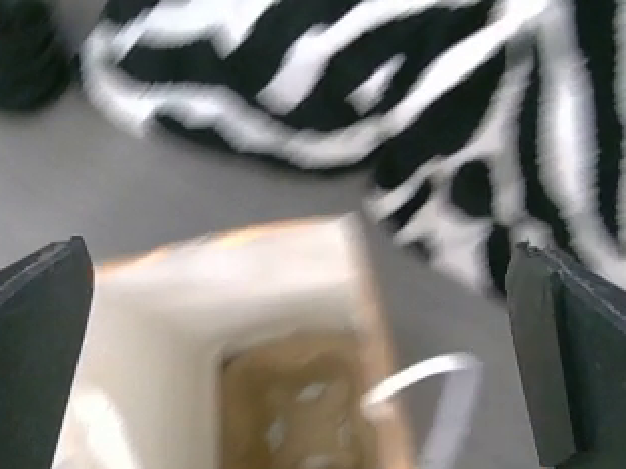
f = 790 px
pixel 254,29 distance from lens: 49.3 cm.
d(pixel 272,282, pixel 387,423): 10.3 cm.
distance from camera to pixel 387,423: 27.1 cm.
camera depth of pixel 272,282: 35.5 cm.
